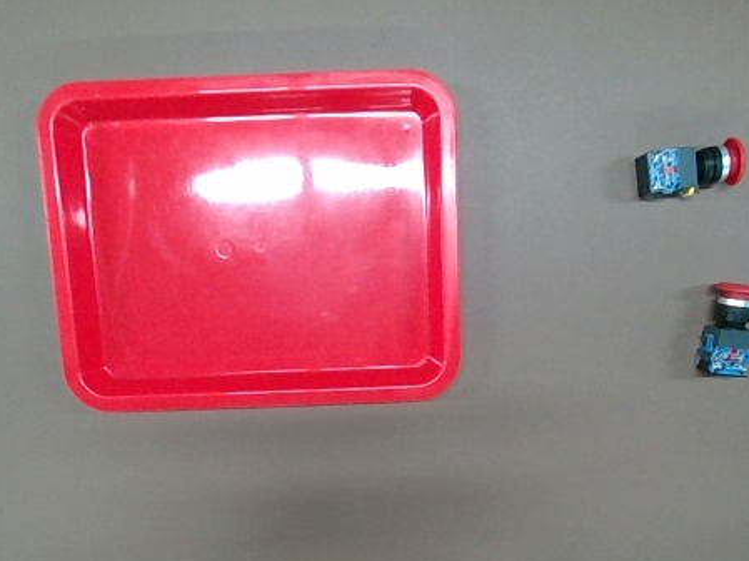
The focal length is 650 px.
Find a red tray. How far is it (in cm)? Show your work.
Position in the image: (251, 85)
Endpoints: (48, 249), (458, 233)
Size in pixels = √((458 − 48)² + (249 − 233)²) = 410 px
Actual size ≈ 33.3 cm
Depth = focal length × actual size / size in pixels = 650 × 33.3 / 410 = 52.8 cm
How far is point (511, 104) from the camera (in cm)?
53.4
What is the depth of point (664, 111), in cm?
53.6
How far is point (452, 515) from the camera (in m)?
0.590
